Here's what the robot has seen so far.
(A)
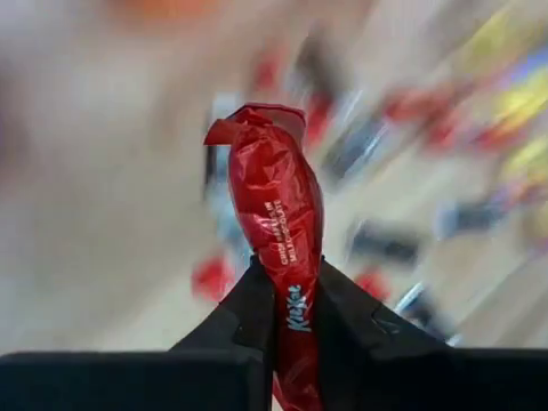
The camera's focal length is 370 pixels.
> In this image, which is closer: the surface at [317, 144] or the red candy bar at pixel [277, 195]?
The red candy bar at pixel [277, 195]
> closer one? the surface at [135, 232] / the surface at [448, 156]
The surface at [135, 232]
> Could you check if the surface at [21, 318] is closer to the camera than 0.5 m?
Yes
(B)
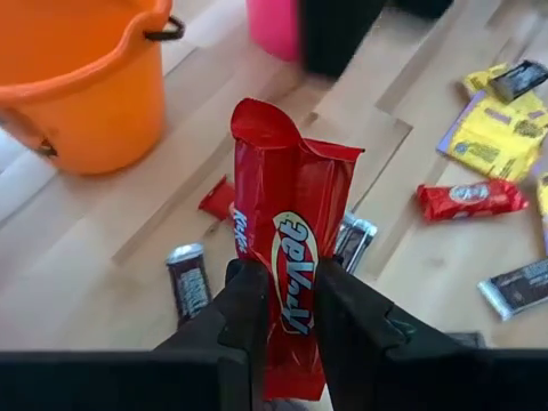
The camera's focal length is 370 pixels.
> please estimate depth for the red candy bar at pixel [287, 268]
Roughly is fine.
About 0.10 m
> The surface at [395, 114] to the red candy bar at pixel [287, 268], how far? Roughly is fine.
About 0.31 m
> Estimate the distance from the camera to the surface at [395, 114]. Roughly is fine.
About 0.37 m
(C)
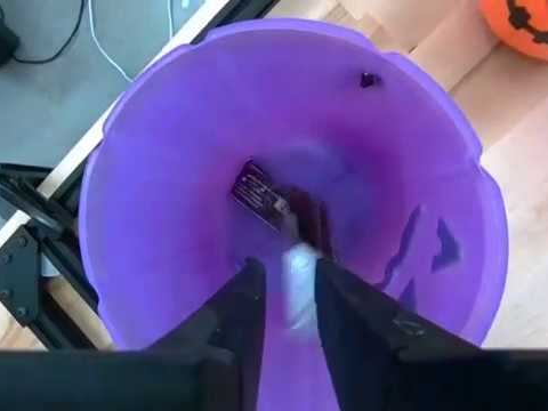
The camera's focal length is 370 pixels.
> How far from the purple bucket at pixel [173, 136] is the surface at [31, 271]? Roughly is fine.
About 0.19 m
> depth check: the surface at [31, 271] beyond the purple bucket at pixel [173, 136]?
Yes
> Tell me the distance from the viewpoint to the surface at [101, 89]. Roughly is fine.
About 1.18 m
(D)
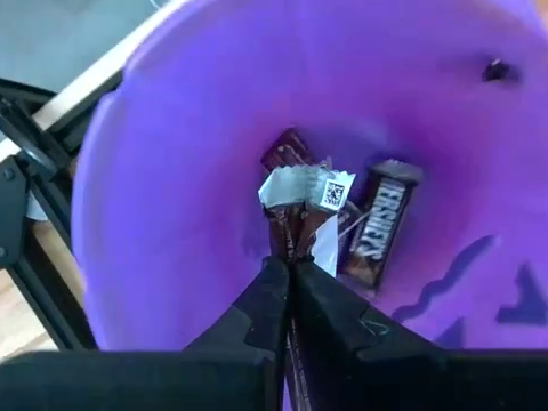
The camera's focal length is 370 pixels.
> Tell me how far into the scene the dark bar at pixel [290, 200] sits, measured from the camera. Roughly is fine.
About 0.11 m
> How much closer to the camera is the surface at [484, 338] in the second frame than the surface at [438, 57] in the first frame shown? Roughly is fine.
0.12 m
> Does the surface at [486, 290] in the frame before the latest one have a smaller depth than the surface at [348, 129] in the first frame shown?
Yes
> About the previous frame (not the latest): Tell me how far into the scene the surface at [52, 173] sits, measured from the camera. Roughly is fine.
About 0.30 m
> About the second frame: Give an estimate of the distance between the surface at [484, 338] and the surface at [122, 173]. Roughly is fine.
About 0.31 m
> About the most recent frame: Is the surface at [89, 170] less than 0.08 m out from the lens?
No
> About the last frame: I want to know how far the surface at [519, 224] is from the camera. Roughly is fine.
About 0.15 m
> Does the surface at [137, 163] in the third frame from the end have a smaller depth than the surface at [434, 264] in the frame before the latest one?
No
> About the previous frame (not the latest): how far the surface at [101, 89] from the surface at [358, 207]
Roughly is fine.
About 1.16 m
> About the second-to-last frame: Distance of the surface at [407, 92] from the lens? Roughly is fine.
About 0.15 m
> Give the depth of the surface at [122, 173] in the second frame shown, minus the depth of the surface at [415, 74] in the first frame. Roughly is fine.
-0.07 m
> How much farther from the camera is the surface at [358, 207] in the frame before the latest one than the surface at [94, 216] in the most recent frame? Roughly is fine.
0.14 m
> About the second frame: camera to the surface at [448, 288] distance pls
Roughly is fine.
About 0.29 m
